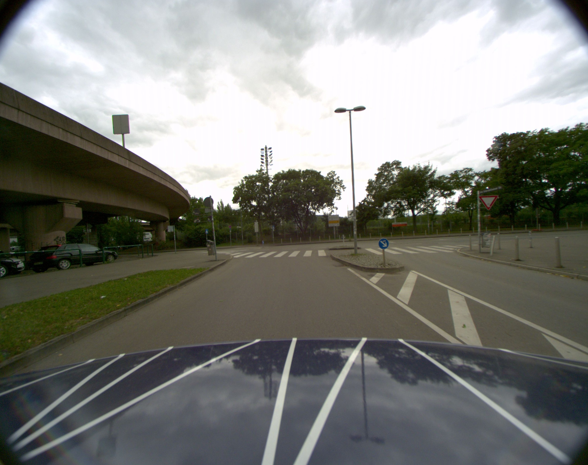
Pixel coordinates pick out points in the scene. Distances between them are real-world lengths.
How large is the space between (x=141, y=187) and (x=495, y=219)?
58464 millimetres

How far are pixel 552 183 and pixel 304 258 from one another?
42.8 metres

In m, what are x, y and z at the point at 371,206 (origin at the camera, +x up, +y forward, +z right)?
(4.96, 35.96, 13.38)

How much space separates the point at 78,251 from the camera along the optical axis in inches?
436

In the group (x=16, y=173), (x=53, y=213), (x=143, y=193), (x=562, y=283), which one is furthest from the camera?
(x=143, y=193)

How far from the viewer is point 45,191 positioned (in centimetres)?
1387

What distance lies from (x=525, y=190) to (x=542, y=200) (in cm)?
327

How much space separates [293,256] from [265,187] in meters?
24.4

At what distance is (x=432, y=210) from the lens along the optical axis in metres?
39.4

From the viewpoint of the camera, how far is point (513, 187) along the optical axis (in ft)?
110

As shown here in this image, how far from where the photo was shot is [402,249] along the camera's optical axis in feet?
52.1

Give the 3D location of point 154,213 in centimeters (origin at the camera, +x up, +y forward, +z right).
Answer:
(309, 3047, -2071)

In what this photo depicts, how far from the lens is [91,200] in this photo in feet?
57.8

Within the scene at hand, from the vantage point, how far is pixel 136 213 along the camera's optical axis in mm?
27428

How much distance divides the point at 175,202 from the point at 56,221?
69.4ft

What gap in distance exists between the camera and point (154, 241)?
51.5 metres

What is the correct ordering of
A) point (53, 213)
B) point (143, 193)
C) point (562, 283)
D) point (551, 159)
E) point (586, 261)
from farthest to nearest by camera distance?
1. point (551, 159)
2. point (143, 193)
3. point (53, 213)
4. point (586, 261)
5. point (562, 283)

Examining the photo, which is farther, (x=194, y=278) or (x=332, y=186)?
(x=332, y=186)

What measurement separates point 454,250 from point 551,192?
3918cm

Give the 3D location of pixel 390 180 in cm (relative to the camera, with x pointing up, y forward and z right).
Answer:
(953, 3654, 1696)

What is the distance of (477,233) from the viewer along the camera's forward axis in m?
27.9

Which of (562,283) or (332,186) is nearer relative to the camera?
(562,283)

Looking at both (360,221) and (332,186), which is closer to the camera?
(360,221)
